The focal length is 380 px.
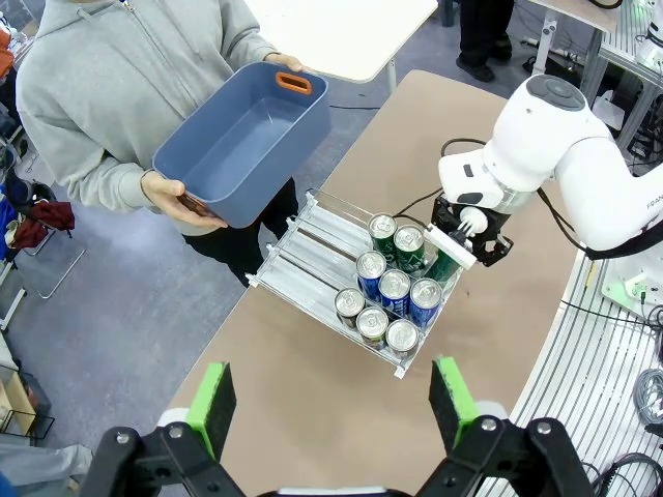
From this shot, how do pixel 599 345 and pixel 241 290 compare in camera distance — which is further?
pixel 241 290

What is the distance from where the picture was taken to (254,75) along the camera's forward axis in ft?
2.083

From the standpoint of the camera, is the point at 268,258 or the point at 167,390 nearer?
the point at 268,258

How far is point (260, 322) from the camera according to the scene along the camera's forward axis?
0.757 metres

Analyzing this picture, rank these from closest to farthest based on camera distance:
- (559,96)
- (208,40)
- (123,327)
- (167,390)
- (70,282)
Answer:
(559,96) < (208,40) < (167,390) < (123,327) < (70,282)

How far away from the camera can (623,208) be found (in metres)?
0.316

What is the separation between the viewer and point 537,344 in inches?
25.10

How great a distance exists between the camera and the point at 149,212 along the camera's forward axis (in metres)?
2.113

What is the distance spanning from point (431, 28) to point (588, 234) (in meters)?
2.740

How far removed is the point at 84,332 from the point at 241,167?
1.863 m

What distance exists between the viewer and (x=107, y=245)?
2062mm

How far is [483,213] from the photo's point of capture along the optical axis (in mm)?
452

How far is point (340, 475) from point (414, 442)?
151mm

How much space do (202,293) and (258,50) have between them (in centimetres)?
138.4

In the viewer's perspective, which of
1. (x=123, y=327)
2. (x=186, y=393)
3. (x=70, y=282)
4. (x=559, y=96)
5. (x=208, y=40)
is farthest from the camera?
(x=70, y=282)

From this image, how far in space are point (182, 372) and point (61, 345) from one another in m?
0.954

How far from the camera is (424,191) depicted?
816 millimetres

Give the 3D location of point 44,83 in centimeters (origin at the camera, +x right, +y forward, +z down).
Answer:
(-46.0, 41.9, -26.7)

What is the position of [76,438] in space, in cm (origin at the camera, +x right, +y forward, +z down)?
(-144.0, 154.3, 104.9)

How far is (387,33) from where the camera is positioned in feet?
3.607

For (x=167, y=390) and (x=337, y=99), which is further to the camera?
(x=337, y=99)

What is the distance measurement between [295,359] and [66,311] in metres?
2.010

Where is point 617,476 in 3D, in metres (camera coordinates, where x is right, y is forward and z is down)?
(0.668, 0.565, 0.529)
